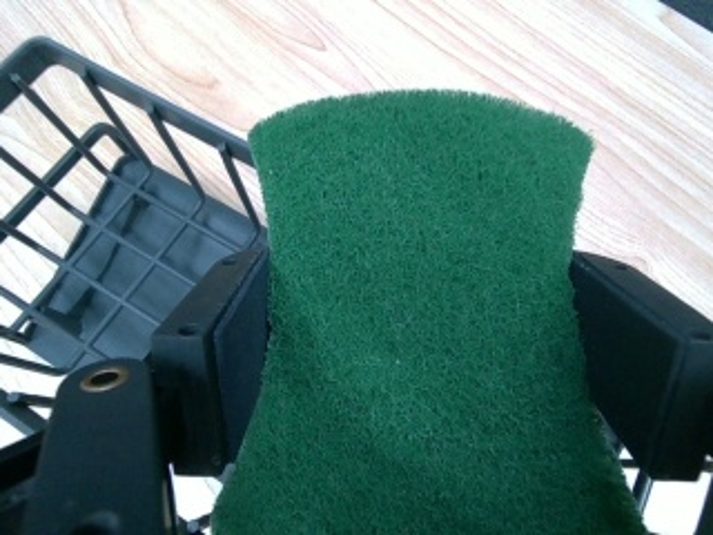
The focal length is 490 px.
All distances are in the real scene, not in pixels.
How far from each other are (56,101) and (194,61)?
7.8cm

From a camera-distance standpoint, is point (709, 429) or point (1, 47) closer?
point (709, 429)

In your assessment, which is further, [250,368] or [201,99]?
[201,99]

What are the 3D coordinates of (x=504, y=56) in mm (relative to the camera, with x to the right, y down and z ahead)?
(87, -124, 280)

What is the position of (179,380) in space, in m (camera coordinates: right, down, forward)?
(-0.025, 0.016, 0.069)

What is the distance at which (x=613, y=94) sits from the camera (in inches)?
10.53

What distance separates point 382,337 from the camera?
0.283 ft

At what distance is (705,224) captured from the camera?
0.775ft

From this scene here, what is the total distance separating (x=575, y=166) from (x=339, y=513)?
8.2cm

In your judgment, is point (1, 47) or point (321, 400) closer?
point (321, 400)

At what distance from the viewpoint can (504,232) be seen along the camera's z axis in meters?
0.091

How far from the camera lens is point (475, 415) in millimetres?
81

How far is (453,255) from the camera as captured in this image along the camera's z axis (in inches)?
3.53

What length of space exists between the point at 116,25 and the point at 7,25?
64 millimetres

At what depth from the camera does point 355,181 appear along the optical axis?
0.314 ft

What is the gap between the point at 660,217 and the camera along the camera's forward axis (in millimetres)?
238

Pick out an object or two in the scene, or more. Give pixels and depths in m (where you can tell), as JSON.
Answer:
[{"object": "green scouring sponge", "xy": [420, 310], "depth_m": 0.087}, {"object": "basket", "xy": [50, 244]}]

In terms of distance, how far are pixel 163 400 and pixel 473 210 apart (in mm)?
62
